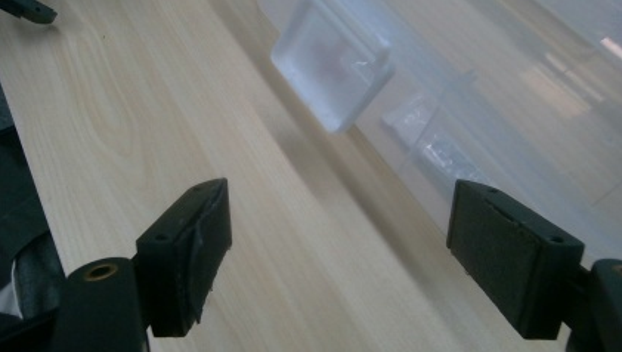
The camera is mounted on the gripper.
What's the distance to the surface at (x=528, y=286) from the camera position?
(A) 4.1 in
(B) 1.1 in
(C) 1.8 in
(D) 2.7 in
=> (D) 2.7 in
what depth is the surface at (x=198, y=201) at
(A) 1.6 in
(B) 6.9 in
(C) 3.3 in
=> (C) 3.3 in
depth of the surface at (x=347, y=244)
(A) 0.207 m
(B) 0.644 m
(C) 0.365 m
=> (A) 0.207 m
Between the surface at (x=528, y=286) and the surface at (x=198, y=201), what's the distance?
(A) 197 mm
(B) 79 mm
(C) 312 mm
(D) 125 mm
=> (B) 79 mm
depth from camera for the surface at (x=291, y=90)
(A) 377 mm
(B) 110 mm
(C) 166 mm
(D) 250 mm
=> (D) 250 mm
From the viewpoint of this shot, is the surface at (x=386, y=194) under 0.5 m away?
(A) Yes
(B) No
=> (A) Yes
